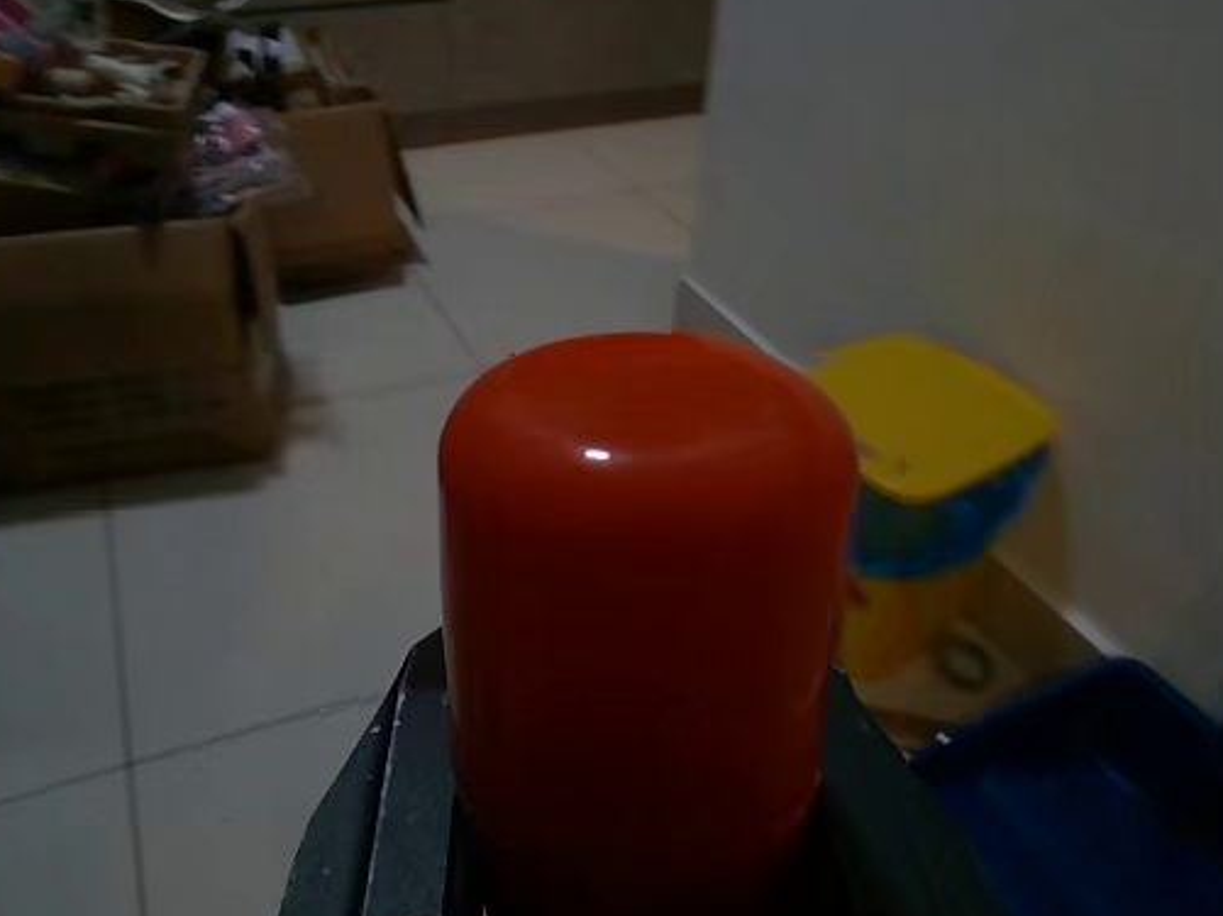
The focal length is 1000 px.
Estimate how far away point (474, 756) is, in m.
0.068
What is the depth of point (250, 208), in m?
1.154
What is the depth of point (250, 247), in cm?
115.4
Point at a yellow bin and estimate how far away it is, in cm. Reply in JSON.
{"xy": [950, 436], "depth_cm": 89.6}
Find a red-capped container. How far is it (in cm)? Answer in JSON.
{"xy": [604, 467], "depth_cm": 6.0}
